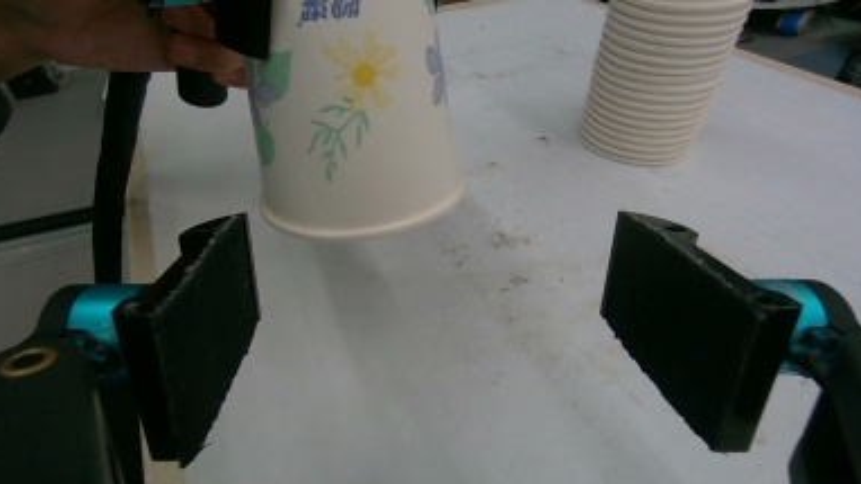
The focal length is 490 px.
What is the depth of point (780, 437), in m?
0.174
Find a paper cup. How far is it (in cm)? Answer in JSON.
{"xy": [348, 84], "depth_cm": 12.6}
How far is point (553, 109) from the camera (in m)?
0.373
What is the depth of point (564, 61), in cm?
44.2
